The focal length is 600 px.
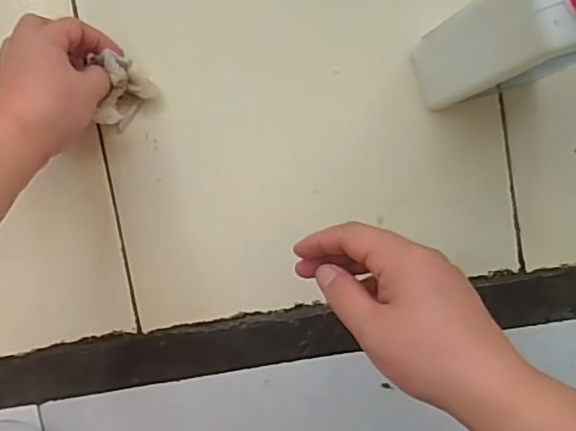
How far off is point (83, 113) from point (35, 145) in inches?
1.97

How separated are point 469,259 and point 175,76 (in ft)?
0.862

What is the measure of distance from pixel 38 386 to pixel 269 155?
0.854ft

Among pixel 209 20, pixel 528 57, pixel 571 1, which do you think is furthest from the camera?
pixel 209 20

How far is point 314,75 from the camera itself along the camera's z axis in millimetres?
454

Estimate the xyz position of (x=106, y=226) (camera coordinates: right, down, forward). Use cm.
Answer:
(-14.2, 0.8, 46.1)

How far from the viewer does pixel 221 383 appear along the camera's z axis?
0.468 meters

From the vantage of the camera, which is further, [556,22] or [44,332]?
[44,332]

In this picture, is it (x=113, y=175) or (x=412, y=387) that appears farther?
(x=113, y=175)

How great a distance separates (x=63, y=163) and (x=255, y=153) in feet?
0.483

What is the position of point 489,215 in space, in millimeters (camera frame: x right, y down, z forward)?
(152, 0, 467)

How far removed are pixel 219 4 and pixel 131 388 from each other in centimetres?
30.3

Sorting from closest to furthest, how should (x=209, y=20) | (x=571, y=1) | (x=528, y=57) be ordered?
1. (x=571, y=1)
2. (x=528, y=57)
3. (x=209, y=20)

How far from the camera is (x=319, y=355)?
0.460 metres

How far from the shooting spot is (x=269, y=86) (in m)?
0.454

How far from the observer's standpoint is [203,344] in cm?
46.8

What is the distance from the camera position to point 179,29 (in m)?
0.448

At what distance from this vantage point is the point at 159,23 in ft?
1.470

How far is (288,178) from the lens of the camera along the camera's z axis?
0.460 m

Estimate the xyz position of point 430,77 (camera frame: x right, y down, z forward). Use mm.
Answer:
(99, -97, 431)

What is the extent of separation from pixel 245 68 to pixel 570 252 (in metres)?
0.286

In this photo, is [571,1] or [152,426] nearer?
[571,1]

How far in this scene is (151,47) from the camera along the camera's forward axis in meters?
0.448
